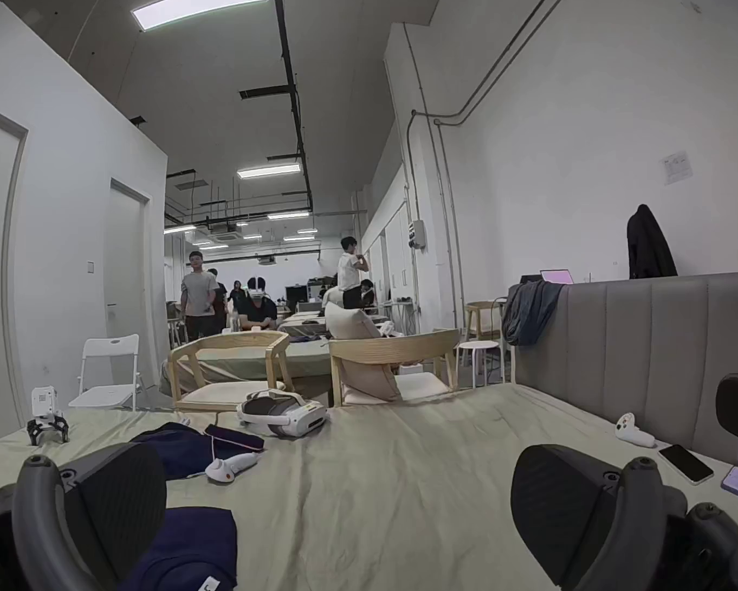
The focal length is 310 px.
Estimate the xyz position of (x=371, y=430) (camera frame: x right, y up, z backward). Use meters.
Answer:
(0.014, -0.391, -0.843)

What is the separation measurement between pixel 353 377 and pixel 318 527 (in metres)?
0.833

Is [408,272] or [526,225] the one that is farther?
[408,272]

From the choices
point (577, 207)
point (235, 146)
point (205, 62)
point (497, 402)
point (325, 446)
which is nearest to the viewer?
point (325, 446)

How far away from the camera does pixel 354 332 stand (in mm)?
1131

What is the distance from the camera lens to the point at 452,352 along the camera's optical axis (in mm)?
1330

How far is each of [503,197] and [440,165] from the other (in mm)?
1076

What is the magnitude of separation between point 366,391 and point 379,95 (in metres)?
6.359

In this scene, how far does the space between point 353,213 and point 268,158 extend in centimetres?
271.6

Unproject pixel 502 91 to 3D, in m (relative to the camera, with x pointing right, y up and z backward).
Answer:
(1.535, 2.249, -2.767)

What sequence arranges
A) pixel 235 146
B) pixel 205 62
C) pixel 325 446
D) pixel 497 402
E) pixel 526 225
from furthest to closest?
pixel 235 146
pixel 205 62
pixel 526 225
pixel 497 402
pixel 325 446

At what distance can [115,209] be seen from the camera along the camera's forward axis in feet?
7.913

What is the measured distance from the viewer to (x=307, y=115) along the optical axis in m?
5.981

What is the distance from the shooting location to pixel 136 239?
112.70 inches

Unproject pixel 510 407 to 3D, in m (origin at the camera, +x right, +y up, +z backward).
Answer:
(0.465, -0.356, -0.896)

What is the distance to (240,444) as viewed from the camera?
2.246ft

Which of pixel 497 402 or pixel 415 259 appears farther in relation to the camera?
pixel 415 259

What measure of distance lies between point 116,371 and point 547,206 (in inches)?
172.63

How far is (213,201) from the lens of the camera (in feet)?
24.675

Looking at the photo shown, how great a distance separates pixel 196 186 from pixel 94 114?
628.4 centimetres

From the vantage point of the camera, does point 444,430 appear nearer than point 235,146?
Yes

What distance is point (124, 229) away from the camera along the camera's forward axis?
2.606 metres

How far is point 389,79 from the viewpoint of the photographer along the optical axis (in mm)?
4733
